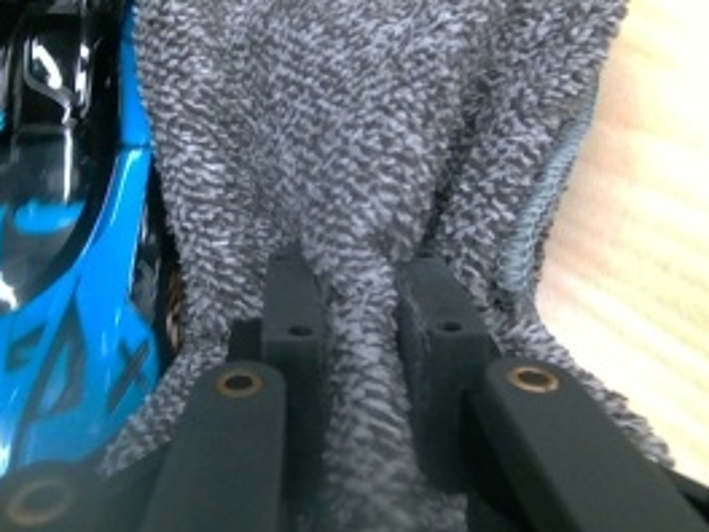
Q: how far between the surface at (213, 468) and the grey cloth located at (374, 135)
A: 5cm
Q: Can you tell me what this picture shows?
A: A fuzzy grey cloth is pinched between my dark gripper fingers, with a shiny blue and black object on the left and a light wood-like surface on the right.
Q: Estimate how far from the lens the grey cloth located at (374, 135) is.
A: 9cm
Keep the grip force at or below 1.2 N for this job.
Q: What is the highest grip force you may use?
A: I may use at most 1.2 N of grip force.
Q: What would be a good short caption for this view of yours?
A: Gripper on fuzzy grey fabric
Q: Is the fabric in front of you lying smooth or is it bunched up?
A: It's bunched up, with creases near my gripper fingers.
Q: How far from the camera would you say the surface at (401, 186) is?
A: 8cm
